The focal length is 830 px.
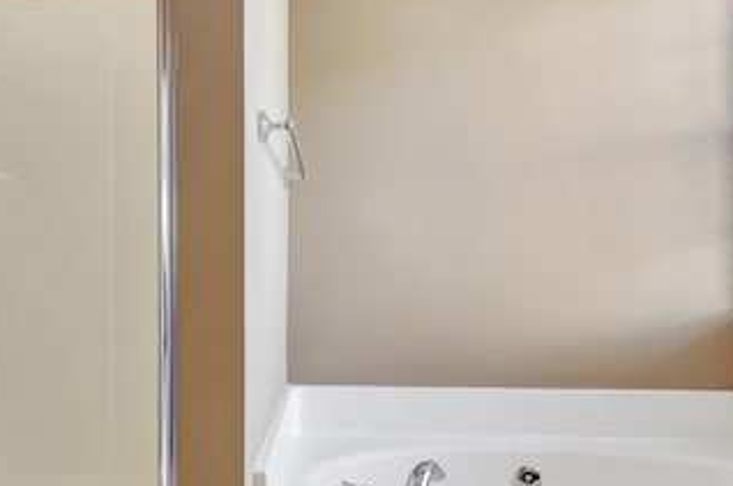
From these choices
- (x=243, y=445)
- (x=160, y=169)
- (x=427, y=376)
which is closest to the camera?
(x=243, y=445)

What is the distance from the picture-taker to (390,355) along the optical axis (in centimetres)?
265

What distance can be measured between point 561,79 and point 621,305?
0.72 meters

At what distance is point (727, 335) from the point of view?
2.67 m

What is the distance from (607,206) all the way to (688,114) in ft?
1.20

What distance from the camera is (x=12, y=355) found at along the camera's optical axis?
2.02 metres

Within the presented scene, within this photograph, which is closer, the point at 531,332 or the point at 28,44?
the point at 28,44

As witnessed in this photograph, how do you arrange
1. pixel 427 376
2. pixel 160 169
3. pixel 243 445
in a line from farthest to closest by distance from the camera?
pixel 427 376 → pixel 160 169 → pixel 243 445

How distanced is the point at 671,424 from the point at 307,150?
1409 millimetres

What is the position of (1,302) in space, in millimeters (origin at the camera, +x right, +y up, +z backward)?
(-927, -151, -2033)

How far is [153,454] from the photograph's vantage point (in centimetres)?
191

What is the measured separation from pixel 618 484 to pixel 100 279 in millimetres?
1559

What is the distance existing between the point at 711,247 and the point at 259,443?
1.65 meters

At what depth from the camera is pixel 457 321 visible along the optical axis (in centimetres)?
266

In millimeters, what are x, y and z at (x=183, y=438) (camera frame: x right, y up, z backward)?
(-331, -353, -1455)

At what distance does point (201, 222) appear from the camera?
149 cm

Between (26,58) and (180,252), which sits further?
(26,58)

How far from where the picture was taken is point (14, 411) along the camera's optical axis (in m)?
2.03

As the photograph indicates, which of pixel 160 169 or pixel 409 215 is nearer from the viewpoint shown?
pixel 160 169

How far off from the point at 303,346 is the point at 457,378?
1.63 ft

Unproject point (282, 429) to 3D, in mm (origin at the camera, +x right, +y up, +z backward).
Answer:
(-228, -504, -2205)

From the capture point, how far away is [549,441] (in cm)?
255

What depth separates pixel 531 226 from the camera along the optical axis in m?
2.68
